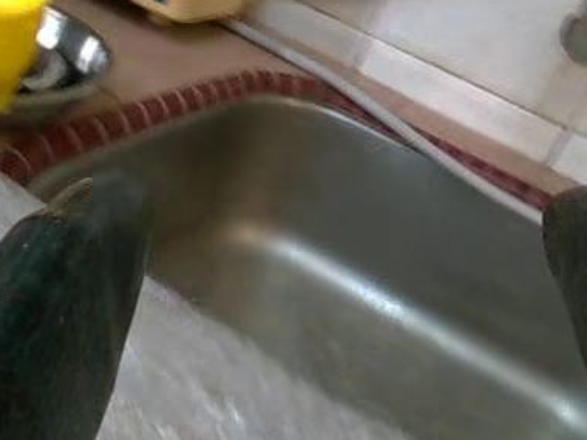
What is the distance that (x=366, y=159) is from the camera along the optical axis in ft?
1.63

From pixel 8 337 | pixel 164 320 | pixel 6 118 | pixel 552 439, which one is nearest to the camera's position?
pixel 8 337

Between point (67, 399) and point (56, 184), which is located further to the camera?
point (56, 184)

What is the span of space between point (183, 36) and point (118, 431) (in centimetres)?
39.5

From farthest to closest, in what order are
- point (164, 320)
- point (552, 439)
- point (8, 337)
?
1. point (552, 439)
2. point (164, 320)
3. point (8, 337)

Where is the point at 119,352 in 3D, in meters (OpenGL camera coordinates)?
(-0.024, -0.018, -0.087)

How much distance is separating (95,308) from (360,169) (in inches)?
17.19

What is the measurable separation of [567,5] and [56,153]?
40.3 centimetres

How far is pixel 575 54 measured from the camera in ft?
1.41

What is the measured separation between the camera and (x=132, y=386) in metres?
0.15

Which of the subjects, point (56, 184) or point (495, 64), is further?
point (495, 64)

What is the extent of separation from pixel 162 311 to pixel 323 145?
35.0 centimetres

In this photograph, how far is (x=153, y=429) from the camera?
14.5 cm

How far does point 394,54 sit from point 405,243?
0.17 meters

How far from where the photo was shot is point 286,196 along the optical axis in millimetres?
526

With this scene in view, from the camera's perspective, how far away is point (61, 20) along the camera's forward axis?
34.5 centimetres

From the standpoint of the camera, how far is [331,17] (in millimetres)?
558

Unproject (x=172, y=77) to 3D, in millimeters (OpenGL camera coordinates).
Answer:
(-83, 97, -417)

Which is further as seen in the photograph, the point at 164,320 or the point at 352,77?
the point at 352,77

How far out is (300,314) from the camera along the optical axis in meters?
0.51

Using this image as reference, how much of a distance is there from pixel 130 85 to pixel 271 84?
13.6cm

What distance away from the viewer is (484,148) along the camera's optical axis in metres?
0.52

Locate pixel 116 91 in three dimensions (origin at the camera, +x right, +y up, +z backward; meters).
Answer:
(-0.107, 0.077, -0.367)
